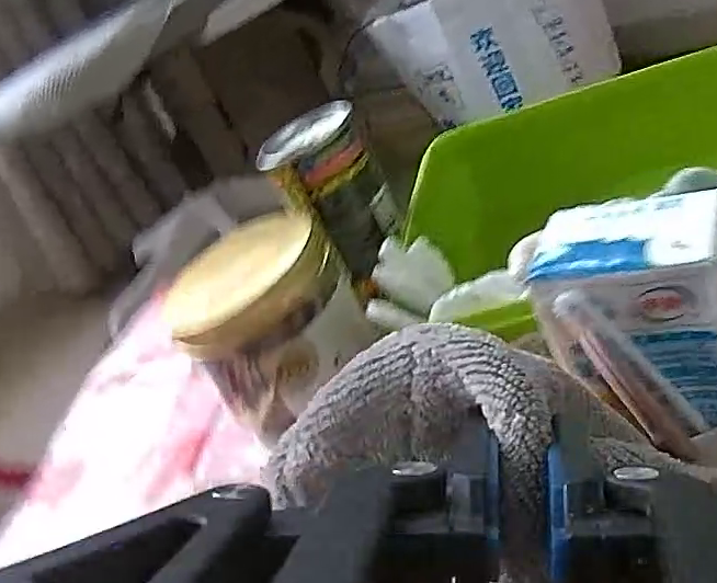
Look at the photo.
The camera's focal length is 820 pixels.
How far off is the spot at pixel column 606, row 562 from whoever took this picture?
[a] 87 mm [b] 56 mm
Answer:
a
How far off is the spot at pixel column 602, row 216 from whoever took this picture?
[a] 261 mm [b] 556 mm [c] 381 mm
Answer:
a
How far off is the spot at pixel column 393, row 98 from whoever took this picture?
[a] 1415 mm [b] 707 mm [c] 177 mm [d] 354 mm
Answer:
a
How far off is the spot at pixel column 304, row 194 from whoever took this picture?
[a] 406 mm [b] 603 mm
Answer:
a
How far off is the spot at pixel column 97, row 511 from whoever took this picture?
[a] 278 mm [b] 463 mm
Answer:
b
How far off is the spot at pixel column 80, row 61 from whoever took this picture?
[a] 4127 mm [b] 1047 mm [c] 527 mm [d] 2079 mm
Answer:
b
